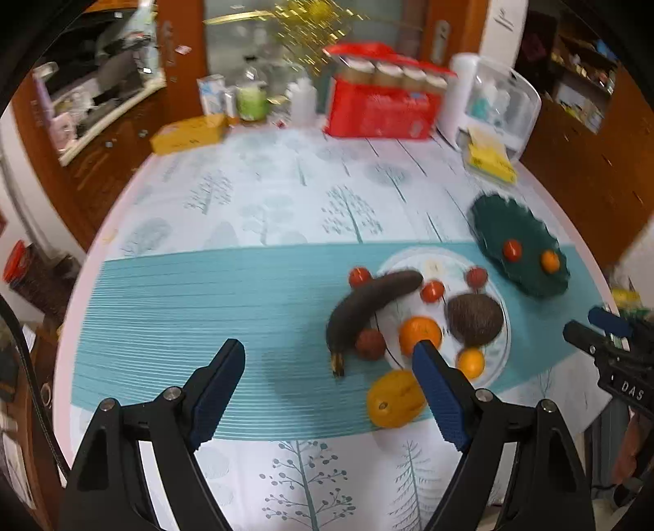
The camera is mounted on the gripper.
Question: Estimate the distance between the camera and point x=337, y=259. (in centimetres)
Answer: Close to 30.9cm.

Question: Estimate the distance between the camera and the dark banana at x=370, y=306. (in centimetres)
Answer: Close to 24.0cm.

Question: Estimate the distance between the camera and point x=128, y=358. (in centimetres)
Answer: Close to 21.2cm.

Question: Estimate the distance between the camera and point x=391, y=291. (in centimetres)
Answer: Close to 25.3cm.

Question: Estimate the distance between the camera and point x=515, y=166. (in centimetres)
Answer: Close to 57.3cm.

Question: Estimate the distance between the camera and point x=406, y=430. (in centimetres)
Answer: Close to 19.9cm.

